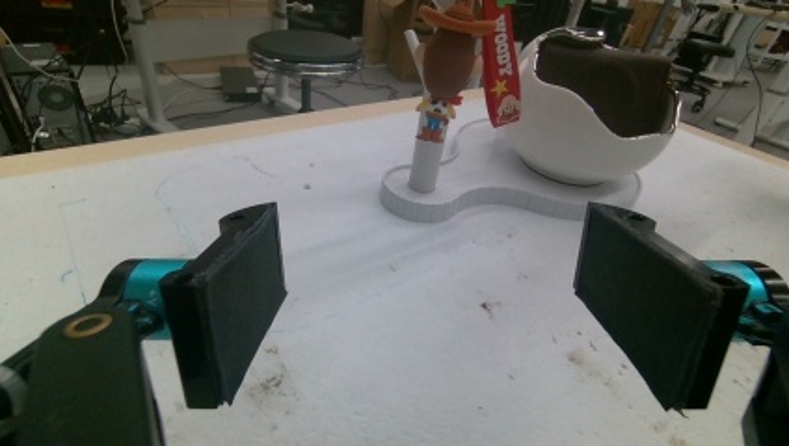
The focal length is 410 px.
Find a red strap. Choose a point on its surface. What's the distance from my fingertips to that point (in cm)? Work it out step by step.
Where the fingertips would meet: at (429, 249), depth: about 11.4 cm
Red strap: at (501, 77), depth: about 23.5 cm
Ahead = object depth - fingertip depth = 23.5 - 11.4 = 12.1 cm
Right of the fingertips: about 5.3 cm
Down from the fingertips: about -9.3 cm
Total distance = sqrt(ahead^2 + right^2 + down^2) = sqrt(12.1^2 + 5.3^2 + (-9.3)^2) = 16.2 cm
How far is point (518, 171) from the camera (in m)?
0.338
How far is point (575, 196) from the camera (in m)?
0.318
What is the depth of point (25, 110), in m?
1.196
